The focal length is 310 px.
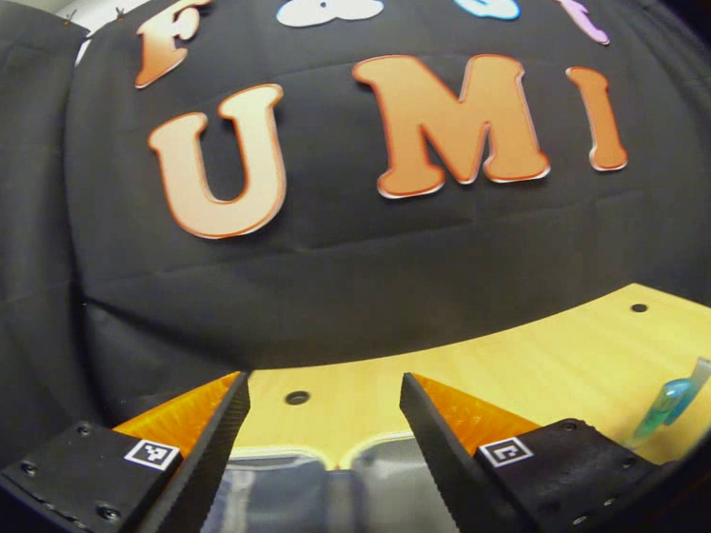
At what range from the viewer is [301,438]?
478mm

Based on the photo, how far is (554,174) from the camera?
56.2 cm

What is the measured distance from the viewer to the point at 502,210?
59.5 centimetres

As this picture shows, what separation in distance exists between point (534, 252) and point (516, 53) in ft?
1.746

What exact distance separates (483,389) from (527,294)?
28.4cm

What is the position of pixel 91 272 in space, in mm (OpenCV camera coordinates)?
(-703, 34, 594)

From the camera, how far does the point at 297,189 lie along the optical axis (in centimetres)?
57.2

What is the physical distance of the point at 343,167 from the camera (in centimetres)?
55.8

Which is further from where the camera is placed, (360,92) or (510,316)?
(510,316)

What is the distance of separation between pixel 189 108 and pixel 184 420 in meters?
0.708

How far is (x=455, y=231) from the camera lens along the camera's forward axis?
60.9cm

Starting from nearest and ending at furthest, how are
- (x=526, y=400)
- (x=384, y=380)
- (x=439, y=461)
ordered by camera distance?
(x=439, y=461), (x=526, y=400), (x=384, y=380)

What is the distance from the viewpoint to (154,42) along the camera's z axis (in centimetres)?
46.1

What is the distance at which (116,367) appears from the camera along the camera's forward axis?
0.622m

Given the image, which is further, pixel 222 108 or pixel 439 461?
pixel 222 108

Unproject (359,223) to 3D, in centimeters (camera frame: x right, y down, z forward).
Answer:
(0.8, -9.7, 59.5)

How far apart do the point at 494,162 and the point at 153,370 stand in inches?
40.54

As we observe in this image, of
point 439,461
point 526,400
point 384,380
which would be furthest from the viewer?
point 384,380

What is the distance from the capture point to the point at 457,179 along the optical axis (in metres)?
0.567

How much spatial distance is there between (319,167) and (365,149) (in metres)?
0.098

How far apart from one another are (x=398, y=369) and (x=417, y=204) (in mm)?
427

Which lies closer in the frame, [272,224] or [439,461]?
[439,461]

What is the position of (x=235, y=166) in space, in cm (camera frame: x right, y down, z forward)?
(-24.2, -23.2, 55.5)
